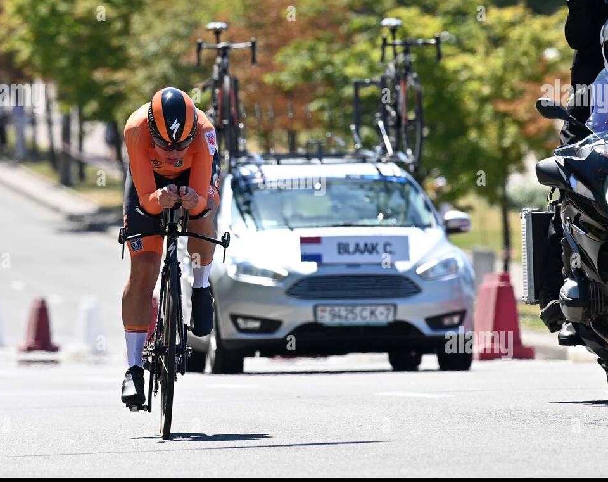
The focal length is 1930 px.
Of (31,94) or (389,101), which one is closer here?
(389,101)

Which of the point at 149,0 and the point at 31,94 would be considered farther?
the point at 31,94

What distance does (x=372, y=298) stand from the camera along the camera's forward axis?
50.7 ft

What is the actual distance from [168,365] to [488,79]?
21438mm

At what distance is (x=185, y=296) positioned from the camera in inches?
644

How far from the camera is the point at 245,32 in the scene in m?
36.8

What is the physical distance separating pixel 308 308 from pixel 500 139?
15.2 meters

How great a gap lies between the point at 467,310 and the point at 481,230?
89.7 ft

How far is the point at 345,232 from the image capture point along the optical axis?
51.7 ft

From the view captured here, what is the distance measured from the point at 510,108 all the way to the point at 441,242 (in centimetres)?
1364

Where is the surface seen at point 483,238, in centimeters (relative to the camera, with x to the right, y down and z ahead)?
(384, -5, 4140)

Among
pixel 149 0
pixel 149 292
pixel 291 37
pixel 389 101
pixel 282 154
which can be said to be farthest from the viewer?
pixel 149 0

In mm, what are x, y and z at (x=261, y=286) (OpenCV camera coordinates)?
(-340, 363, 15389)

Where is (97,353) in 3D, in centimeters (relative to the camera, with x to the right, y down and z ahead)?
(-242, 131, 2268)

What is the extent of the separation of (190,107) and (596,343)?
2.64 meters

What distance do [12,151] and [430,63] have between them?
27859mm

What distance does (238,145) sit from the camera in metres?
18.5

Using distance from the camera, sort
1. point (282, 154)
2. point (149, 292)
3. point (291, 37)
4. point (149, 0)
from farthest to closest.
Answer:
point (149, 0) → point (291, 37) → point (282, 154) → point (149, 292)

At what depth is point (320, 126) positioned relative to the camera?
34.3 metres

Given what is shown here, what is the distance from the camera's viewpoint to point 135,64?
1648 inches

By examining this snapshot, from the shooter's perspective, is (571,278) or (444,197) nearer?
(571,278)

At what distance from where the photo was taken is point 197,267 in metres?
10.3

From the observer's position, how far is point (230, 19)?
38.6 m
